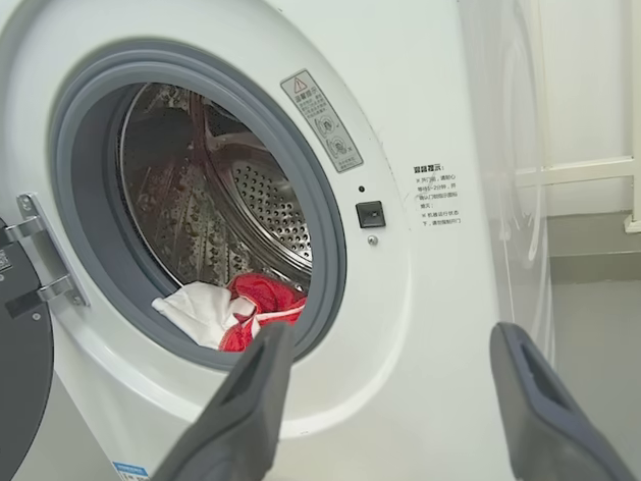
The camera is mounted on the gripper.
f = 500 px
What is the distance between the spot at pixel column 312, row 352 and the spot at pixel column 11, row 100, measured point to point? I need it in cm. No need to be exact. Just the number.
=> 36
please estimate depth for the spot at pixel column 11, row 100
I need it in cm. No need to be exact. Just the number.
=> 49
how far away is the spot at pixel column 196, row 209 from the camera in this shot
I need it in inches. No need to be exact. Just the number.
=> 30
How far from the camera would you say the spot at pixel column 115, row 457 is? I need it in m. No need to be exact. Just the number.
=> 0.67
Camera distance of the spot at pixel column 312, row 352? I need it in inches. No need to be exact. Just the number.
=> 18
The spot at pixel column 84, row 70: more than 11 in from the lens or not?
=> Yes.
